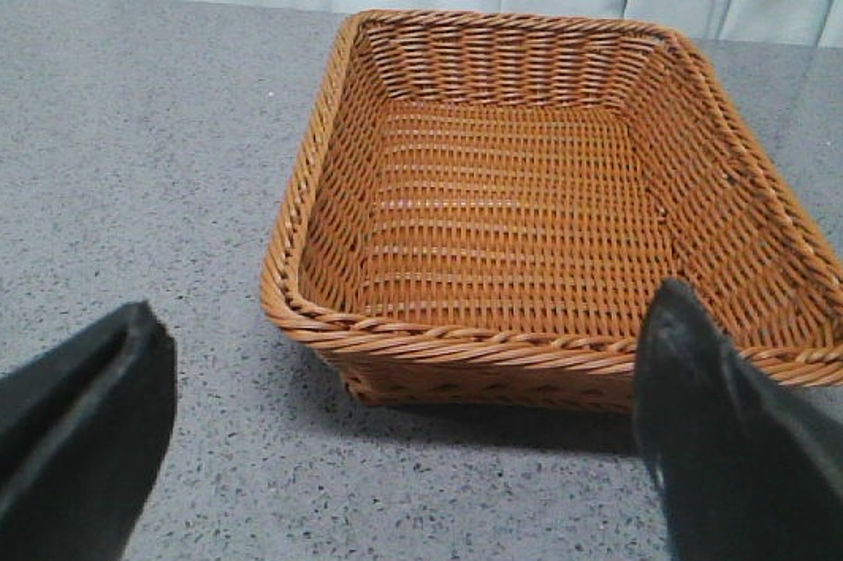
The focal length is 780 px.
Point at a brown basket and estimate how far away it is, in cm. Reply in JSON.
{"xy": [506, 176], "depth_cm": 48.3}
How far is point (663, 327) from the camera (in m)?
0.100
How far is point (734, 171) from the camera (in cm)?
41.3
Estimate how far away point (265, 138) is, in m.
0.524
